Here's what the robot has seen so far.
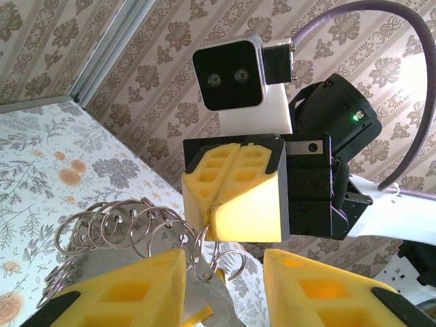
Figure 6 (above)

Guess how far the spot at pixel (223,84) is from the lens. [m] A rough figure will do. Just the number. 0.17
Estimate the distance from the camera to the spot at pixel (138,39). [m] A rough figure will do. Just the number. 0.67
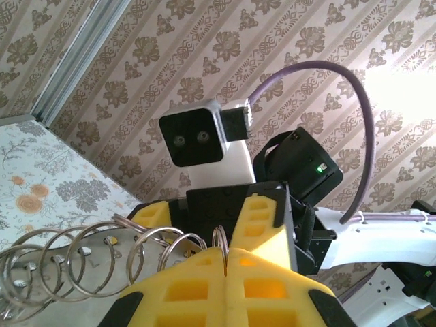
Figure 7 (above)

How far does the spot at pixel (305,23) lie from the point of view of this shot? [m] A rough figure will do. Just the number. 0.60
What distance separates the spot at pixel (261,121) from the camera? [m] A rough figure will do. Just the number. 0.68
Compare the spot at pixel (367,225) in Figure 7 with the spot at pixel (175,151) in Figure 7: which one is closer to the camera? spot at pixel (175,151) in Figure 7
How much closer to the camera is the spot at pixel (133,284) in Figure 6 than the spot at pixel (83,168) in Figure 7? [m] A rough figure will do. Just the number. 0.55
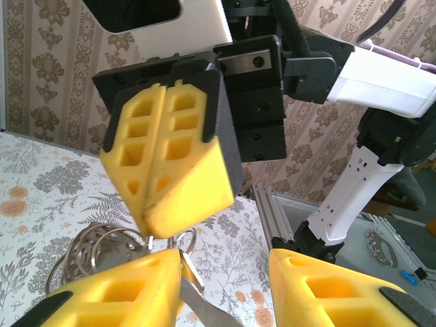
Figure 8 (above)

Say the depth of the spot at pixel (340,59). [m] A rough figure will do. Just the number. 0.24
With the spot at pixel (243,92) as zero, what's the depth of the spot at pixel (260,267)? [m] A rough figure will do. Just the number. 0.44
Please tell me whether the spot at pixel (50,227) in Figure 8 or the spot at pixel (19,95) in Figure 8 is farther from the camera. spot at pixel (19,95) in Figure 8
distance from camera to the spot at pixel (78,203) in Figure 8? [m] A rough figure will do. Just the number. 0.54
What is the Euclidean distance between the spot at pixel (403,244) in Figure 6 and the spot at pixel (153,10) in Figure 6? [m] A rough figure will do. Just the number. 0.71
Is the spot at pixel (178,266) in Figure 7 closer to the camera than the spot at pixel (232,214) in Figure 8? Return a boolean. True
